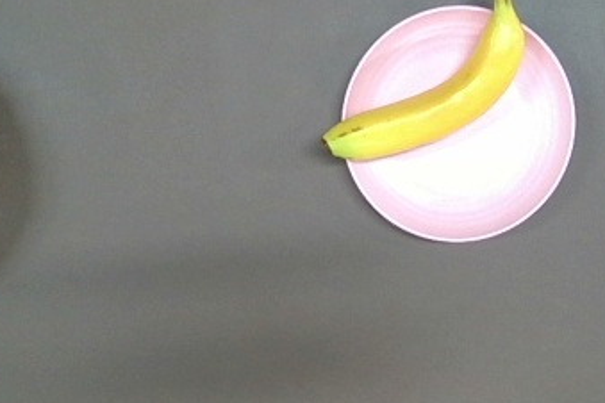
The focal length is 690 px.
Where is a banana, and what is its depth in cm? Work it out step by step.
Location: (430, 109)
Edge pixels: (367, 159), (518, 18)
Apparent size = √((518 − 367)² + (159 − 18)²) = 207 px
Real size ≈ 16.4 cm
Distance from the camera = focal length × real size ÷ apparent size = 690 × 16.4 ÷ 207 = 54.7 cm
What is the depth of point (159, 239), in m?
0.634
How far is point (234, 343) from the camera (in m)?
0.650
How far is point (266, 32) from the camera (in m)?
0.598
